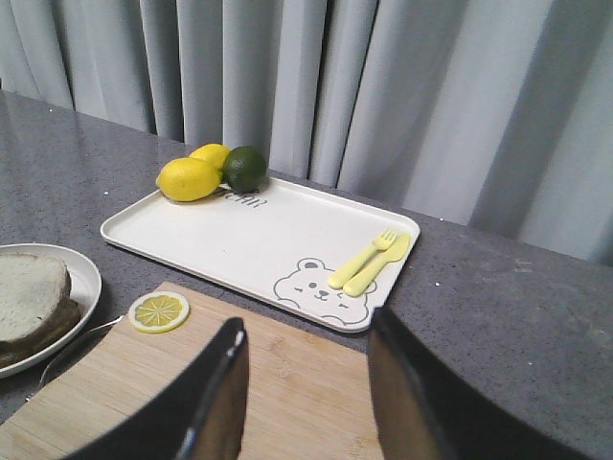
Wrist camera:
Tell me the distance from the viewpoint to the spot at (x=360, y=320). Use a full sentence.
Relative to the camera, the spot at (x=360, y=320) sits at a depth of 517 millimetres.
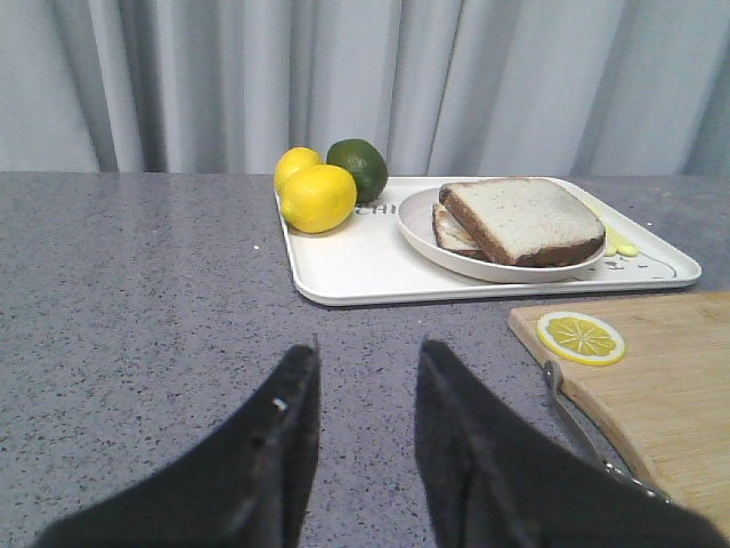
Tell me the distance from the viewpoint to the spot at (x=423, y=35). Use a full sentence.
Relative to the camera, the spot at (x=423, y=35) sits at a depth of 664 millimetres.
